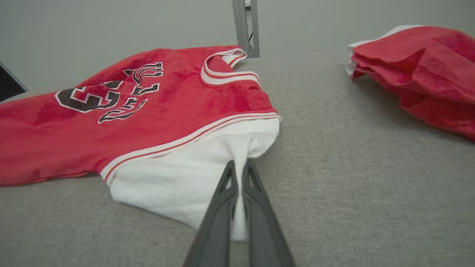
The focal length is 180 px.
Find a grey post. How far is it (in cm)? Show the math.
Location: (245, 27)
Edges: (235, 29), (258, 28)
Size in pixels = sqrt((258 - 235)^2 + (29 - 28)^2) = 23 px
Real size ≈ 7.1 cm
Distance = focal length * real size / size in pixels = 180 * 7.1 / 23 = 55.6 cm
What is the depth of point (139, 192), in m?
0.132
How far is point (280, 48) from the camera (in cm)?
59.5
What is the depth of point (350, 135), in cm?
15.9
